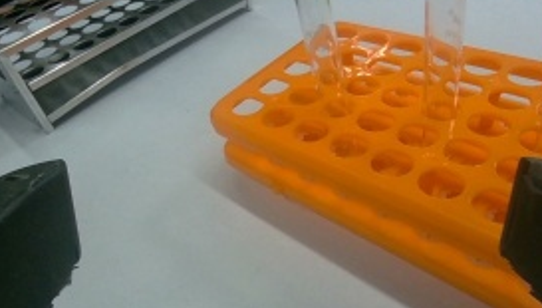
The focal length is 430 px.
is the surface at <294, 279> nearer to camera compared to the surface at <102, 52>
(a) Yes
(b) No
a
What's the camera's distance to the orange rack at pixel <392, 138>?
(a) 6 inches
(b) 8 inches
b
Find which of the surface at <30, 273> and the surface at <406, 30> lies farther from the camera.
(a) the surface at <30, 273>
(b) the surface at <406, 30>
b
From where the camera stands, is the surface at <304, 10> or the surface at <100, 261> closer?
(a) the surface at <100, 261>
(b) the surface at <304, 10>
b
